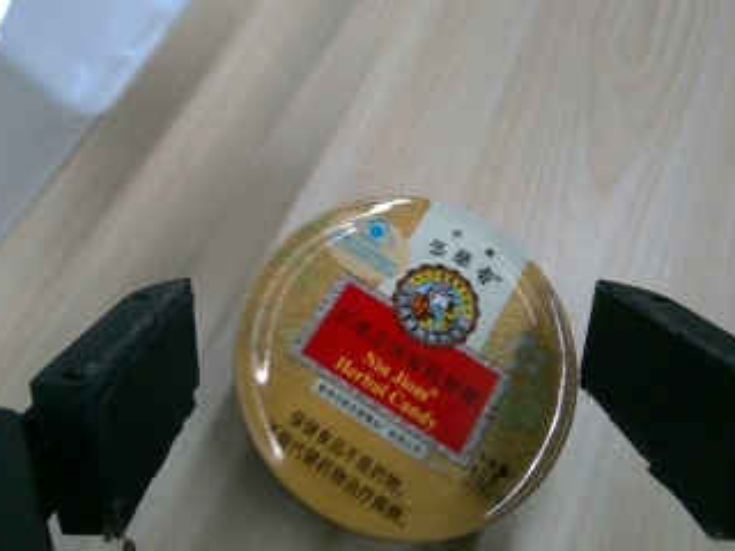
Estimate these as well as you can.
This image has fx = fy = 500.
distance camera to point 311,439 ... 9.4 cm
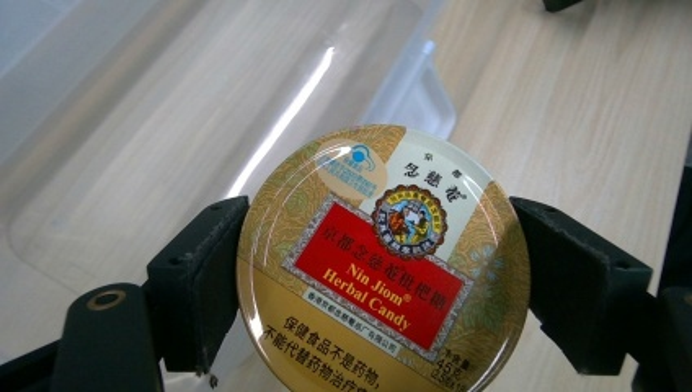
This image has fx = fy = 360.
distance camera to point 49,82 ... 25.0 cm
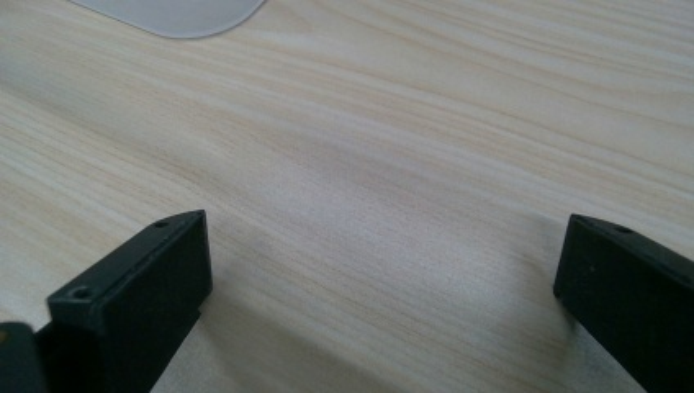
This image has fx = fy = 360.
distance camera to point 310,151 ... 11.9 cm
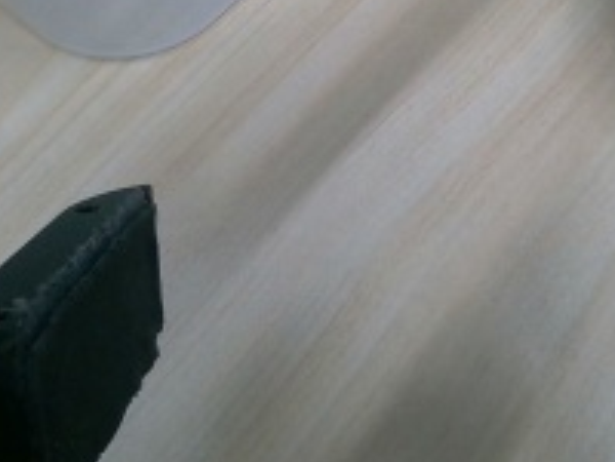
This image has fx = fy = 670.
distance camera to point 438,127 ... 15.0 cm
